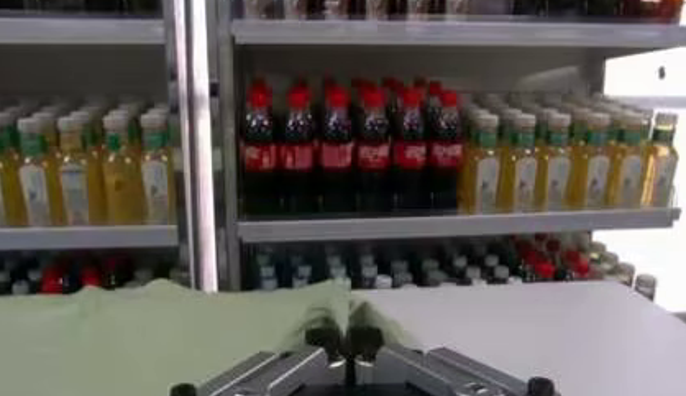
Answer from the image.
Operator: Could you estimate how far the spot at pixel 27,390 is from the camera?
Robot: 14.7 inches.
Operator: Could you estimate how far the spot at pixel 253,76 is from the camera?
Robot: 50.0 inches.
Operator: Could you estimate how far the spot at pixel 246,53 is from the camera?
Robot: 48.8 inches.
